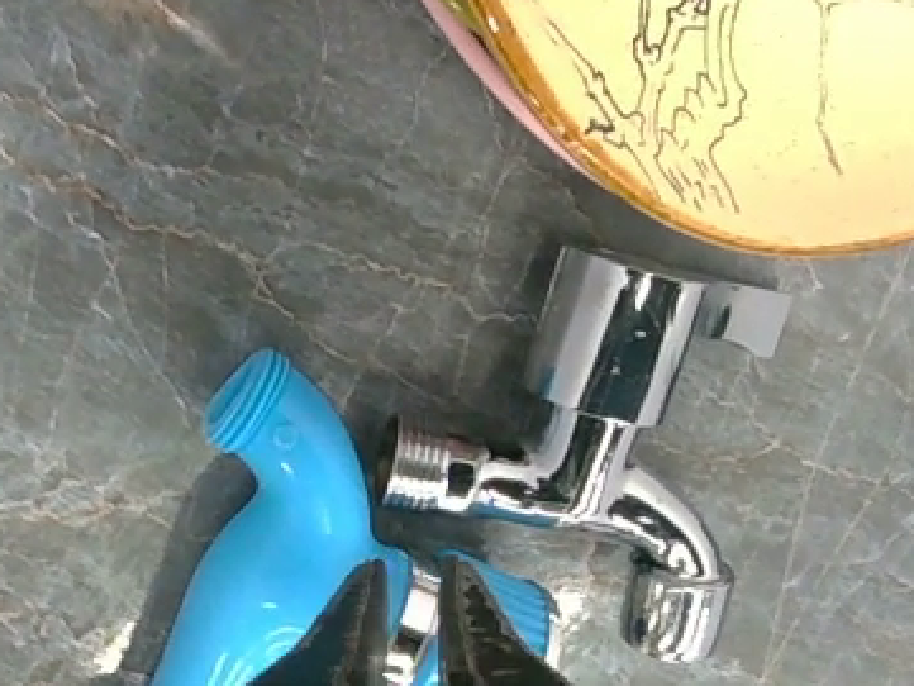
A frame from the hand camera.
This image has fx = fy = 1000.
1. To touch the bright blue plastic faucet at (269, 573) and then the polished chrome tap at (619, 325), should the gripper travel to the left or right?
right
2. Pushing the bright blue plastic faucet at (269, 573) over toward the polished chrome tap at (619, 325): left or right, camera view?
right
